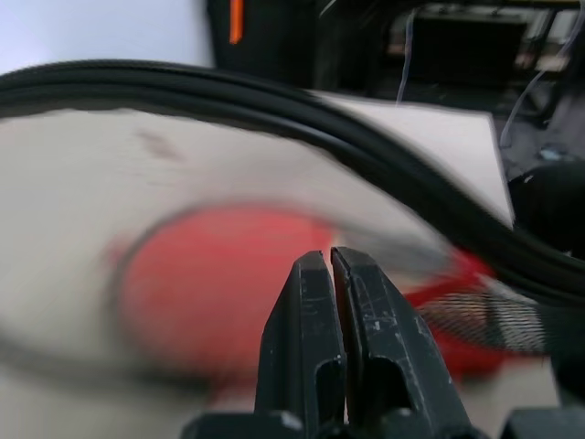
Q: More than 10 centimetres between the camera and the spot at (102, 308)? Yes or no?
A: yes
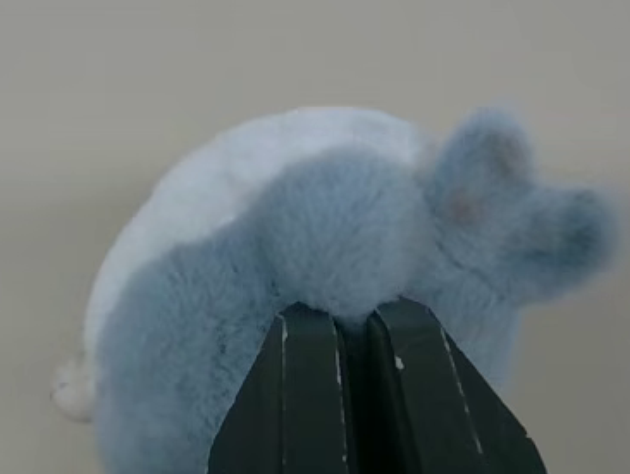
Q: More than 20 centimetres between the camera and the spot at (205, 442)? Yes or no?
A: no
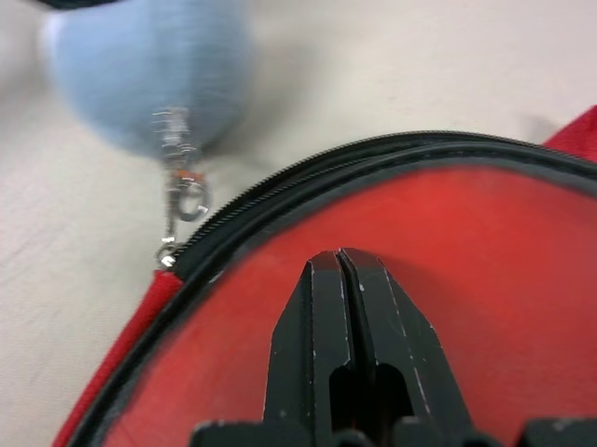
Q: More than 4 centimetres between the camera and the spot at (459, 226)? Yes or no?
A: yes
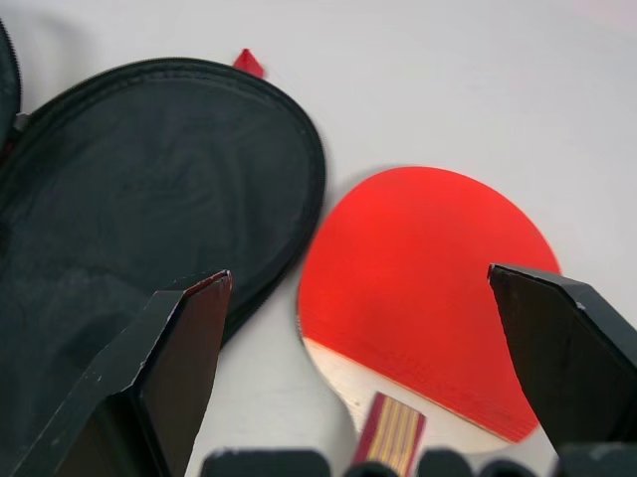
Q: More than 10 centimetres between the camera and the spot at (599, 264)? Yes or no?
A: yes
